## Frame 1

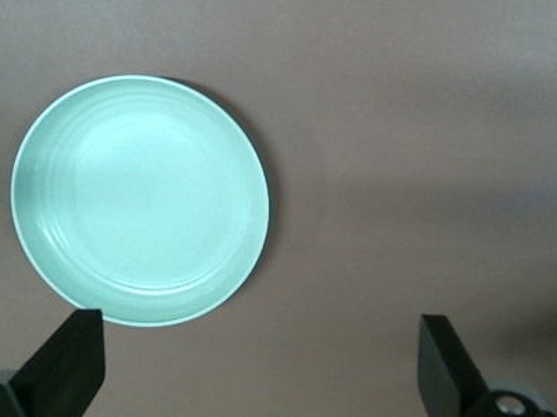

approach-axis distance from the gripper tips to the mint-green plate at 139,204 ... 10.5 in
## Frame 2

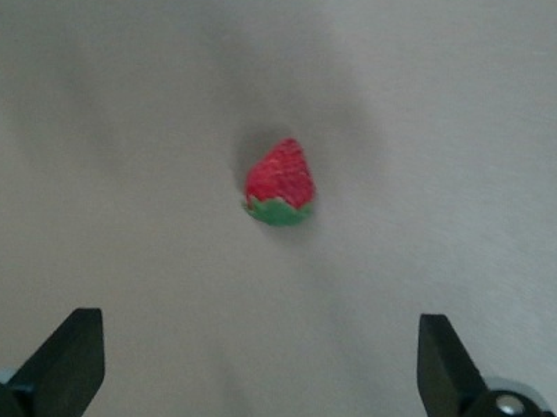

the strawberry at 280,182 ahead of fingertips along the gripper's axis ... 2.3 in
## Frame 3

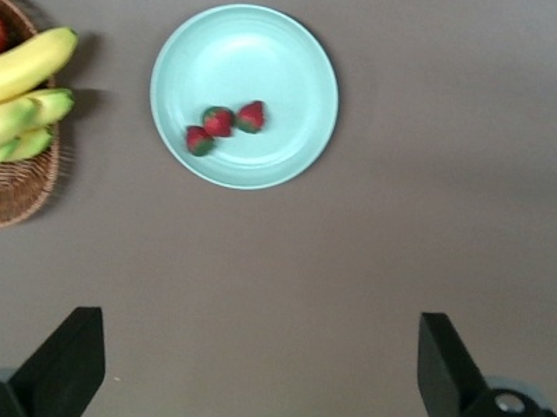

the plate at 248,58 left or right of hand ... Left
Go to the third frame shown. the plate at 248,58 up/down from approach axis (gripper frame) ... 4.5 in up
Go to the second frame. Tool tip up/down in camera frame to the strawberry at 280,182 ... Up
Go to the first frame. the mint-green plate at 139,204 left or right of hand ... Left
